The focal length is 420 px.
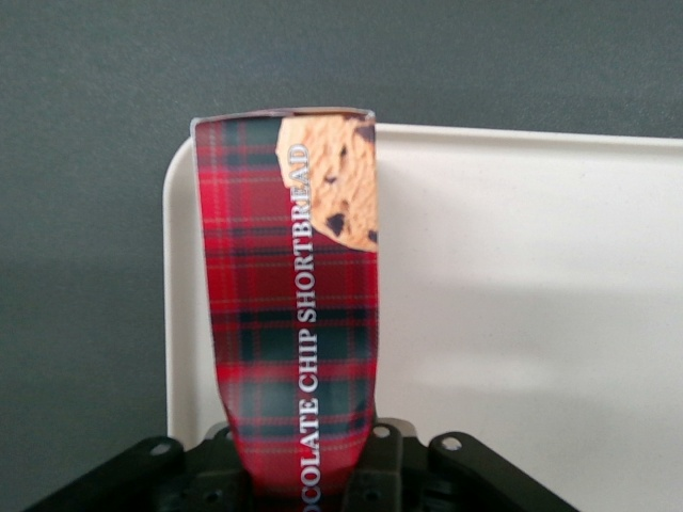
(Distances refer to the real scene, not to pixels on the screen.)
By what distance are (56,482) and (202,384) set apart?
9.0 centimetres

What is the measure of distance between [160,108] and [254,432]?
0.486 ft

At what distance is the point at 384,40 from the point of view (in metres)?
0.177

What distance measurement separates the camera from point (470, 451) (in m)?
0.104

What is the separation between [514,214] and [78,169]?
19.7 cm

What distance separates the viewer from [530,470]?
0.205 metres

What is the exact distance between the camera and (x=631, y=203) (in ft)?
0.615

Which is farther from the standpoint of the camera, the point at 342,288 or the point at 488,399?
the point at 488,399

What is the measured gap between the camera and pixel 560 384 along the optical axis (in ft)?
0.655

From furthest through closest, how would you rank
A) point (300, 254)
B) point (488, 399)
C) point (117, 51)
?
1. point (488, 399)
2. point (117, 51)
3. point (300, 254)

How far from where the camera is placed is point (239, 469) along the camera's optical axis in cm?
9.7

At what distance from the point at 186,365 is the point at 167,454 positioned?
3.65 inches

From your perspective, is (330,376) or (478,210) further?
(478,210)

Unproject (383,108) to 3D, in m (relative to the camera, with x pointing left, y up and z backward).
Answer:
(-0.017, 0.067, -0.181)

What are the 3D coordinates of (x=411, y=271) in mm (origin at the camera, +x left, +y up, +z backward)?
(-31, -5, -191)

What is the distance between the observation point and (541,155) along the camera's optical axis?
18.5cm

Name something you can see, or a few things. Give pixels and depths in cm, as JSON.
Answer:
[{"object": "red cookie box", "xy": [290, 321], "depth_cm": 9.6}, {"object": "pale pink tray", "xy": [512, 321], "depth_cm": 19.5}]

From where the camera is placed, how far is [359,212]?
92 mm
